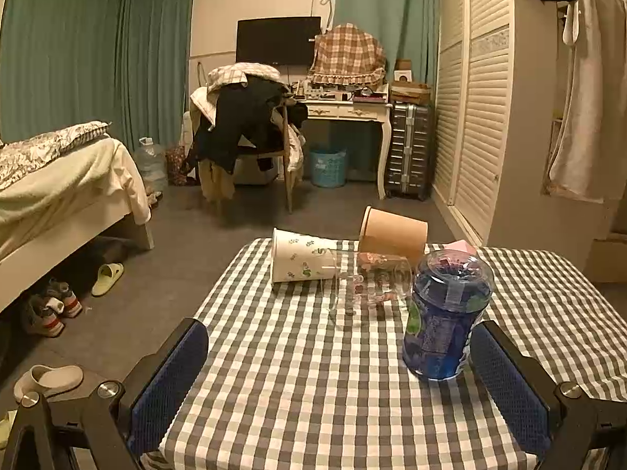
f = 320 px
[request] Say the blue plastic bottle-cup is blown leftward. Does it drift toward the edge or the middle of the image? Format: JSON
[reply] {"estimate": "the middle"}
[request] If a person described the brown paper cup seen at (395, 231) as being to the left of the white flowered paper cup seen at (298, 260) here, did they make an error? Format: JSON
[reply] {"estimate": "yes"}
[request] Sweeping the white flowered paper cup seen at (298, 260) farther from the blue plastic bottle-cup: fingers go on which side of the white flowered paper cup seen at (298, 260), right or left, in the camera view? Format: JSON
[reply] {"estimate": "right"}
